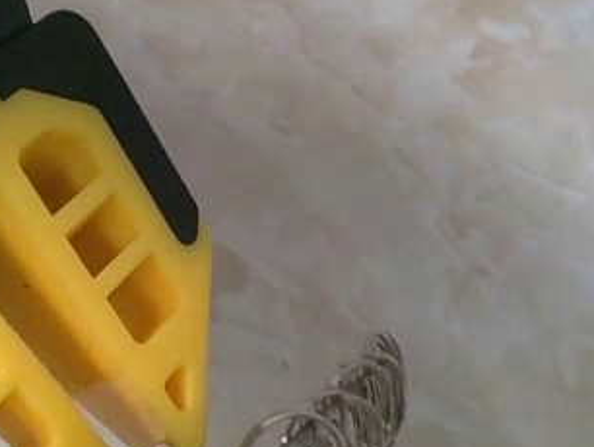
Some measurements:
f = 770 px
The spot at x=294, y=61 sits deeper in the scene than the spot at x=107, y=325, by 25.7 cm.
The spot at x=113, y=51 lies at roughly 34.6 cm from the camera.
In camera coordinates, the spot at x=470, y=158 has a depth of 35.0 cm.
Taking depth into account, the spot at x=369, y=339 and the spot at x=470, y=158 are 10.5 cm apart.
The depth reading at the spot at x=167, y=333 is 11.1 cm.
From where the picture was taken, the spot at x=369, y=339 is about 29.2 cm away.
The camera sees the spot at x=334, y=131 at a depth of 34.4 cm.
